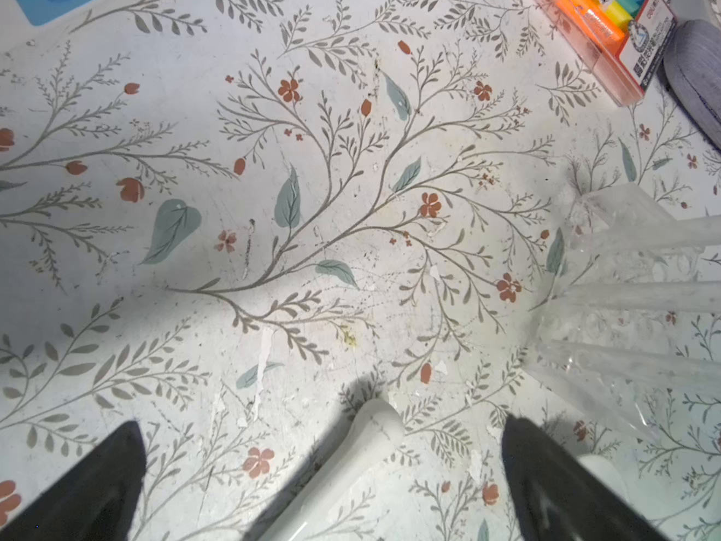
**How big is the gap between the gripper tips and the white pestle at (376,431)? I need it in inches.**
3.9 inches.

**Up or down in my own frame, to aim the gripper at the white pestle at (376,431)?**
Down.

